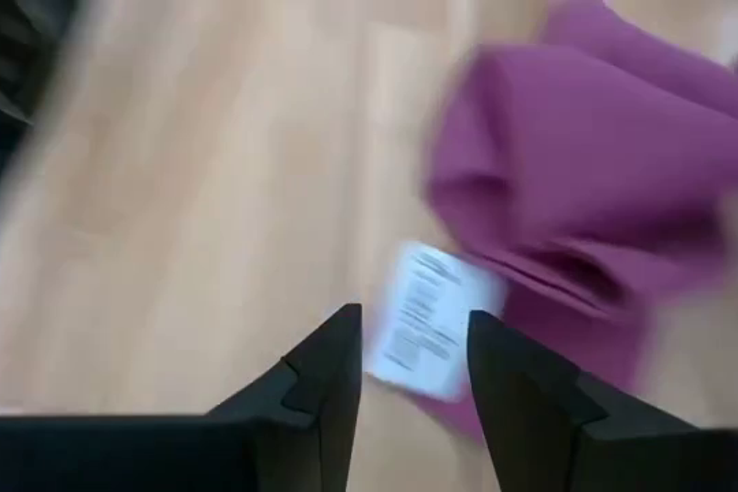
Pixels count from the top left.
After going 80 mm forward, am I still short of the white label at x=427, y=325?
no
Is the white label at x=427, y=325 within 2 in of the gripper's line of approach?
yes
